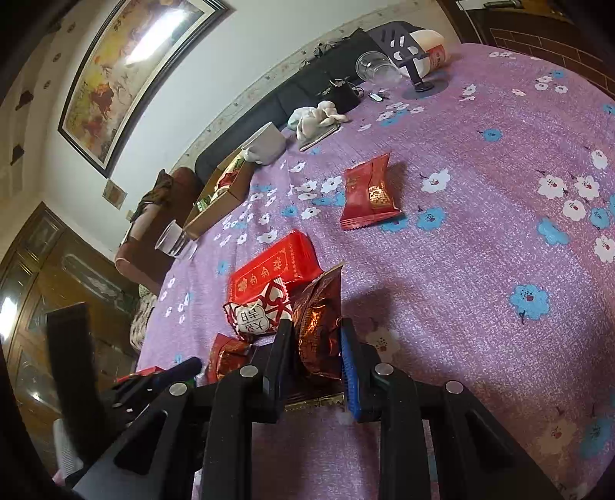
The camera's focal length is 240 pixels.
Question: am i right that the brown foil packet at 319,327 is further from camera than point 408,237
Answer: Nope

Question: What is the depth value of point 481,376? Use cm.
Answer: 8.0 cm from the camera.

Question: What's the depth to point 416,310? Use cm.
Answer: It's about 12.4 cm away.

